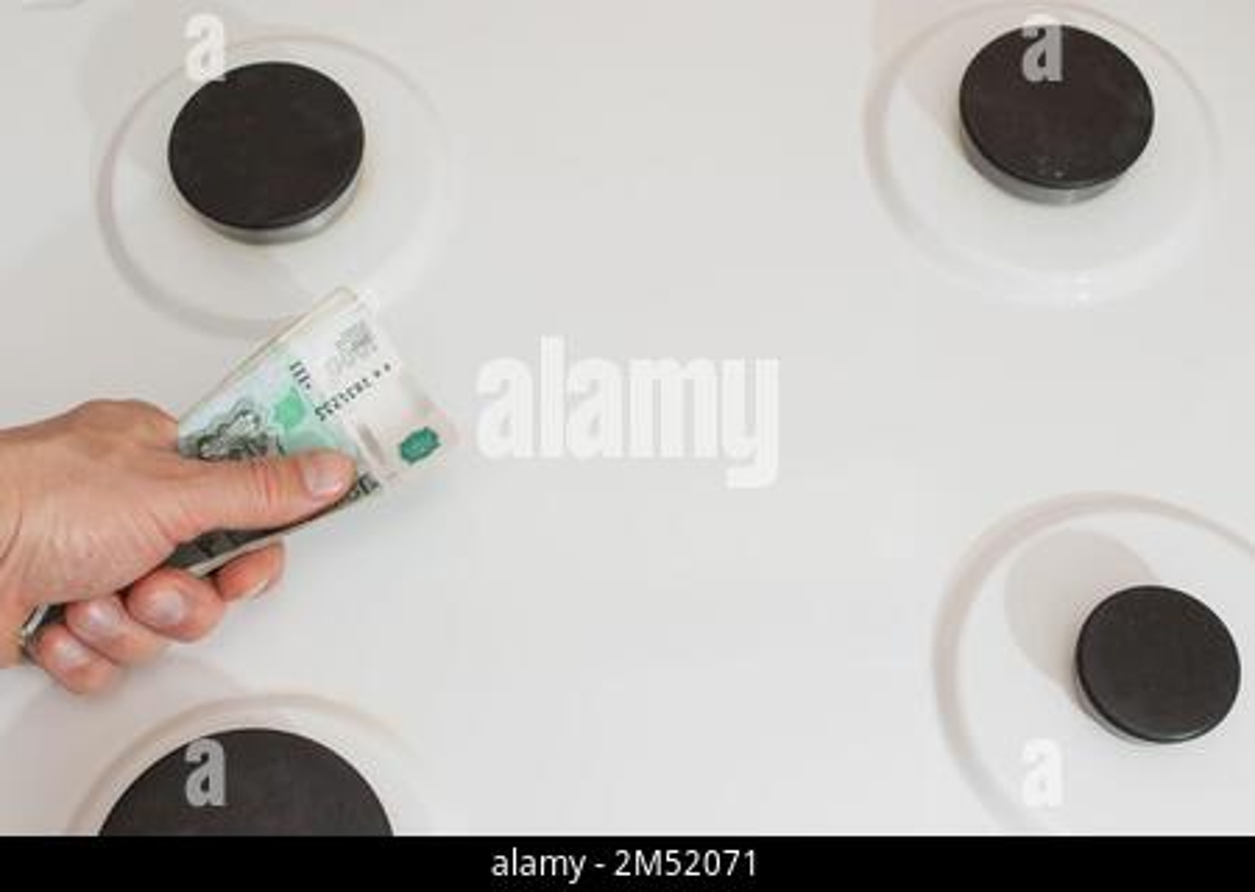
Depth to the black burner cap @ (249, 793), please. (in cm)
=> approximately 77.1cm
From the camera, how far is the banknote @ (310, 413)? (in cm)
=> approximately 83.3cm
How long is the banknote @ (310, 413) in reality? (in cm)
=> approximately 16.2cm
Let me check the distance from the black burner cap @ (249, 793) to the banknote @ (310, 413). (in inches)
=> approximately 5.4in
